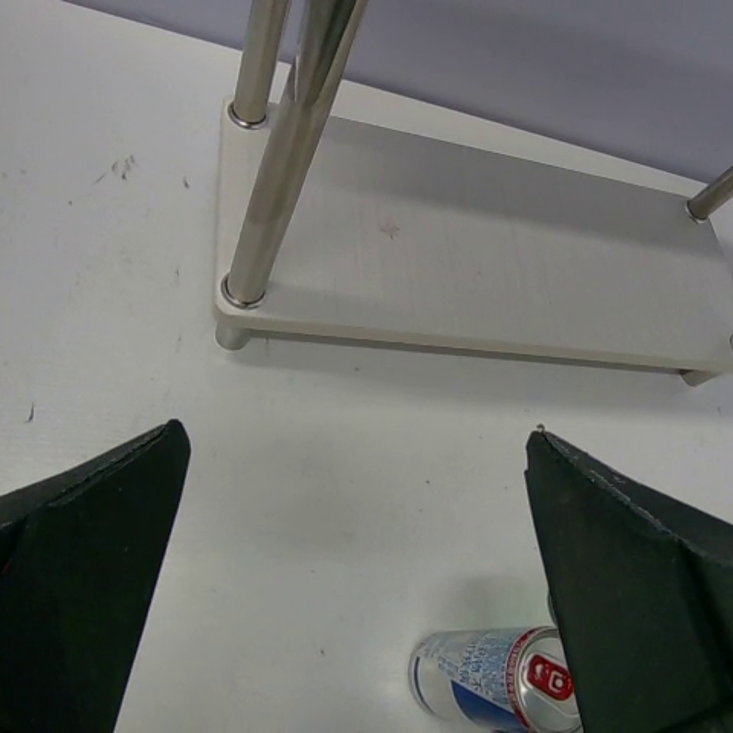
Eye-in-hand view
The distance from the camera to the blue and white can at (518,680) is 0.289 m.
